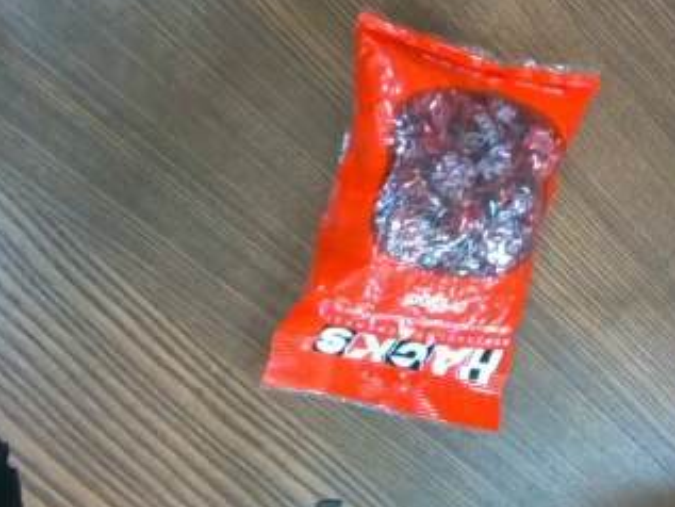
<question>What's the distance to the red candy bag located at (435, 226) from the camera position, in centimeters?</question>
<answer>28.0 centimeters.</answer>
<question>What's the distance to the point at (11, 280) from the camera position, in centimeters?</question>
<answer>29.4 centimeters.</answer>
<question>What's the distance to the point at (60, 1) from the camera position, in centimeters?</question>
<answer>27.2 centimeters.</answer>
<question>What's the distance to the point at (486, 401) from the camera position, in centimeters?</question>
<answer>32.4 centimeters.</answer>
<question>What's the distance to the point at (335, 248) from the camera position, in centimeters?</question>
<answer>28.8 centimeters.</answer>
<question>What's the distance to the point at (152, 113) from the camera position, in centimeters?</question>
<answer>28.7 centimeters.</answer>
